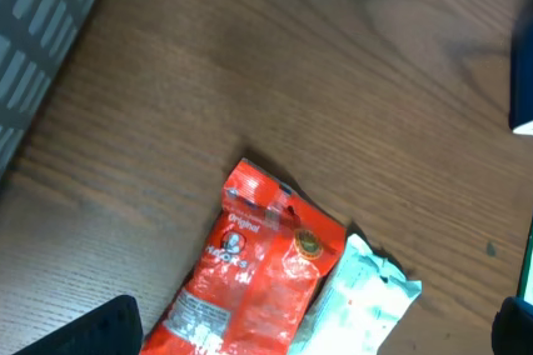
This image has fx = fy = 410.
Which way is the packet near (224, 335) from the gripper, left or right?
Left

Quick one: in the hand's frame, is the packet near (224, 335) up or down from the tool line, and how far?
Down by 0.164 m

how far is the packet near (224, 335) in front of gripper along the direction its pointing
About 0.144 m

